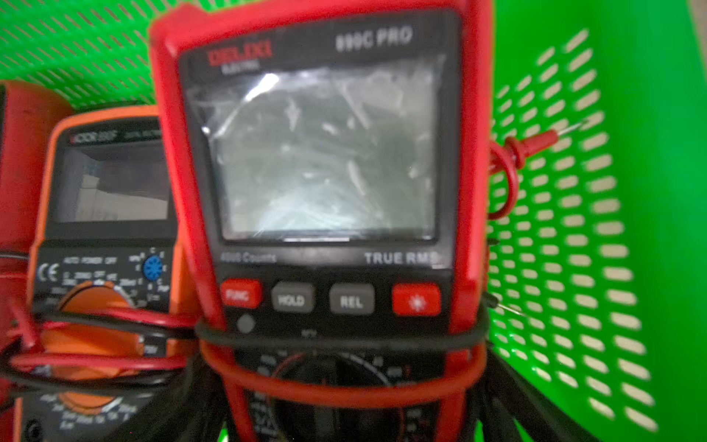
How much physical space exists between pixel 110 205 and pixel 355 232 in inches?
4.37

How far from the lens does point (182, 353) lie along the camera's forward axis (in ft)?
0.301

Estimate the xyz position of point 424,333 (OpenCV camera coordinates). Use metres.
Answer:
(0.019, 0.027, 0.062)

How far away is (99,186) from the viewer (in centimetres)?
10.6

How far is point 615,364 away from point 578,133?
78mm

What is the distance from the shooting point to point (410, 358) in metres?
0.064

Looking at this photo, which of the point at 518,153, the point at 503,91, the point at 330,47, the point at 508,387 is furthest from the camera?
the point at 503,91

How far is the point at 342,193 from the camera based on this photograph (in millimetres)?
61

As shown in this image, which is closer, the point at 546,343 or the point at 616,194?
the point at 616,194

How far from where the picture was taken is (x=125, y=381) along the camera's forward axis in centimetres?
8.9

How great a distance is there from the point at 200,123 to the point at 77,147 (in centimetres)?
9.8

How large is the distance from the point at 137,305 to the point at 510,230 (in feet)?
0.556

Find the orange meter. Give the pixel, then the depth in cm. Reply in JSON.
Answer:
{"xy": [106, 214], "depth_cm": 10.4}

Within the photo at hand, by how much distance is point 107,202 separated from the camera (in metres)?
0.104

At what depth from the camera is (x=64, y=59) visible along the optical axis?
142mm

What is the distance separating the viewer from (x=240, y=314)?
69 mm

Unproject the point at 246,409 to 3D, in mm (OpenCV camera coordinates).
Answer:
(-31, 54, 75)

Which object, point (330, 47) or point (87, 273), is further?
point (87, 273)
